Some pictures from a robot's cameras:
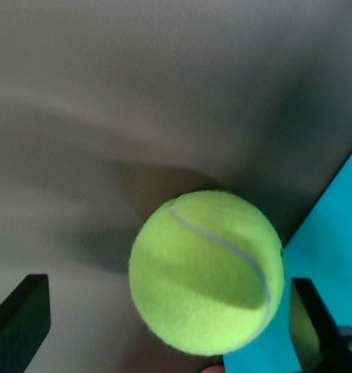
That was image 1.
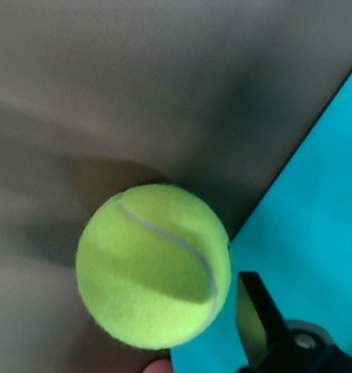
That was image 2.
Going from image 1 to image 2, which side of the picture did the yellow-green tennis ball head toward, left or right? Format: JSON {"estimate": "left"}
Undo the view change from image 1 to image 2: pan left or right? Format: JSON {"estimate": "left"}
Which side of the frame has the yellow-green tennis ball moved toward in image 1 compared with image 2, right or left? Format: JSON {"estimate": "right"}
